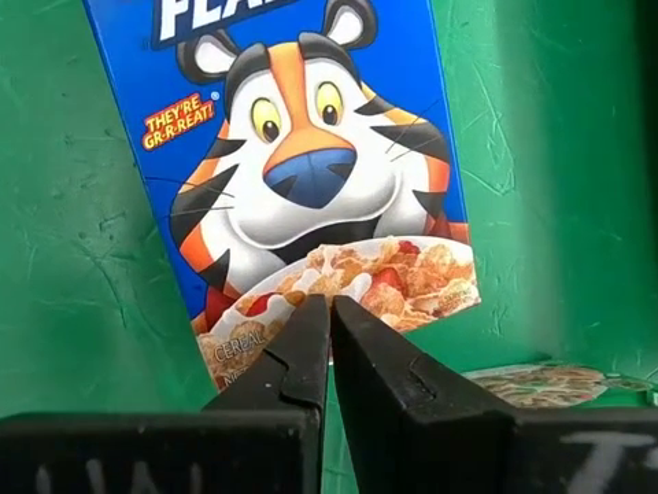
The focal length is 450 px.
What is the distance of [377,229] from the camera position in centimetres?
10.2

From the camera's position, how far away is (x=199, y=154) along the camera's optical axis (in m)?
0.093

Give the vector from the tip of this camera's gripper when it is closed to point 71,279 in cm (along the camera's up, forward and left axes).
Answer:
(1.0, 0.5, 7.1)

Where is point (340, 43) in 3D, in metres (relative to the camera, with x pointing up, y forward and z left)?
(0.043, 0.094, -0.002)

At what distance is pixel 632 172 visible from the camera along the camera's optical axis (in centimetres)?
17.0

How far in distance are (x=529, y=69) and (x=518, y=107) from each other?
0.045ft

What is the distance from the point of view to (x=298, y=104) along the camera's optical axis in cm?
9.5

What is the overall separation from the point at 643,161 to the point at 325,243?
0.140m

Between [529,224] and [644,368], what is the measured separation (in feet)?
0.246

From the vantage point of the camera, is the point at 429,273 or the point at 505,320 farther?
the point at 505,320

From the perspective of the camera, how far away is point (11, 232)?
0.361ft

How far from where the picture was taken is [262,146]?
0.095 m

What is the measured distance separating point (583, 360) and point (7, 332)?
0.610 feet

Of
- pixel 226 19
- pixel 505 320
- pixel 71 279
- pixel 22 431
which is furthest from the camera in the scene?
pixel 505 320

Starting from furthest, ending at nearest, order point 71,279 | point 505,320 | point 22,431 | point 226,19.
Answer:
point 505,320
point 71,279
point 226,19
point 22,431

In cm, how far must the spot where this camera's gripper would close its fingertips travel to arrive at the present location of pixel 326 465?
5.9

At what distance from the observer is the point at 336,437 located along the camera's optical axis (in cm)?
14.2

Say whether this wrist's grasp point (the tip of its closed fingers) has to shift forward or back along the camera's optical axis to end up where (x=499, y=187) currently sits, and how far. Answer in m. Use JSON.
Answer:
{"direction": "forward", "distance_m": 0.044}

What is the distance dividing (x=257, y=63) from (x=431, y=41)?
37 millimetres

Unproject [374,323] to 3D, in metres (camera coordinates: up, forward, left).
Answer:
(-0.015, 0.089, -0.009)

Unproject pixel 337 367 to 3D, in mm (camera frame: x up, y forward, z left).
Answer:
(-25, 94, -2)

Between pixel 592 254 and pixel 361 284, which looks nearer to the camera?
pixel 361 284

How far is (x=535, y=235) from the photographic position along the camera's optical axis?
0.159 m

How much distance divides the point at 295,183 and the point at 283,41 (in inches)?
1.16

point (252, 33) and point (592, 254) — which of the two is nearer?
point (252, 33)

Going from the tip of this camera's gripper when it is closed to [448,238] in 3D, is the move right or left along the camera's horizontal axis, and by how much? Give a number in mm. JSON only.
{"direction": "right", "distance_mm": 25}

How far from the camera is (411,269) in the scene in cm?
10.4
